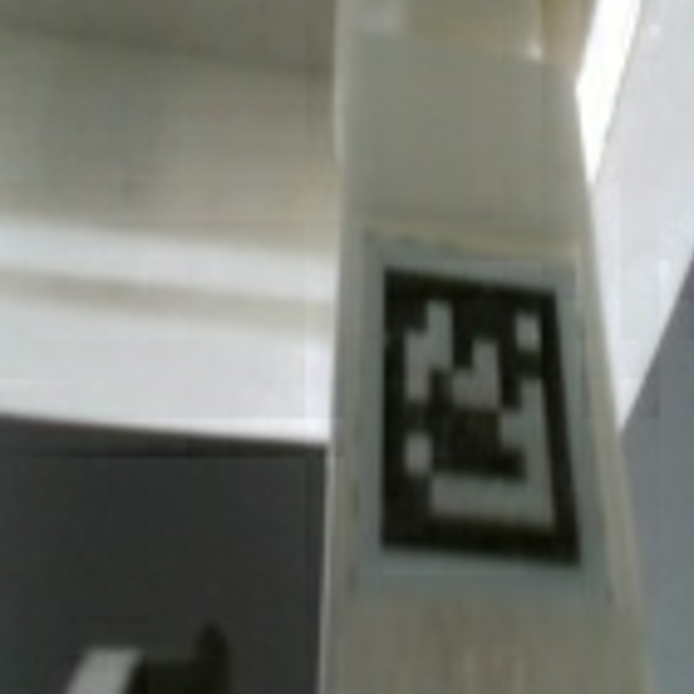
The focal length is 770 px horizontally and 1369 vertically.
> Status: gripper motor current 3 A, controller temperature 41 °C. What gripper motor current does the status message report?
The reported gripper motor current is 3 A.
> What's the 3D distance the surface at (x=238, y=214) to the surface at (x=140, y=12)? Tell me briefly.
3.0 centimeters or so.
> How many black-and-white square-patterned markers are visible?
One marker
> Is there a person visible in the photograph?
No, there is no person visible.
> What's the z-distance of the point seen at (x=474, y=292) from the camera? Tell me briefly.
The camera is 8.9 centimeters from the point seen at (x=474, y=292).
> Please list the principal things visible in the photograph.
Pale post, black-and-white marker, white and dark grey surfaces
